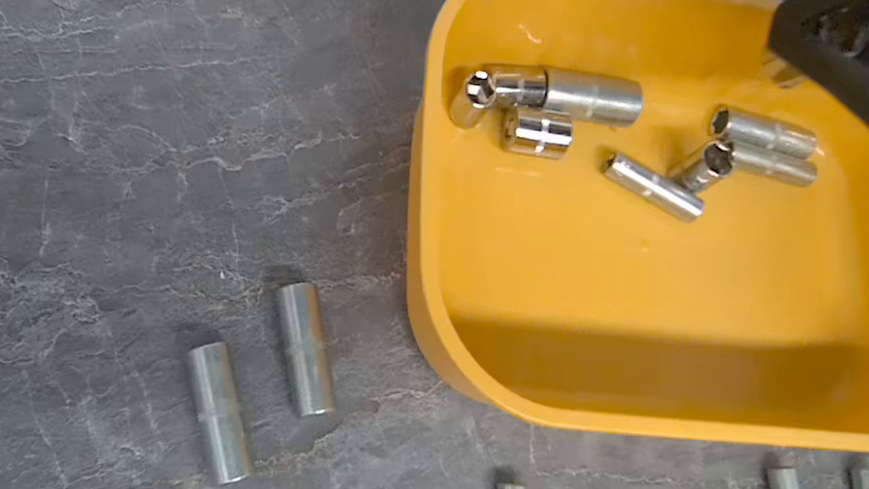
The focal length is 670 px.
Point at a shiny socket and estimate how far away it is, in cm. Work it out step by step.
Pixel: (632, 176)
Opposite edges: (609, 163), (701, 214)
Span in pixels = sqrt((701 - 609)**2 + (214 - 163)**2) = 105 px
Real span ~ 4.7 cm
Depth = focal length * real span / span in pixels = 670 * 4.7 / 105 = 30.0 cm
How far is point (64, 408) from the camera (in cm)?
24.8
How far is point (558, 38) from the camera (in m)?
0.29
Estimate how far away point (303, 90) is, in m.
0.29
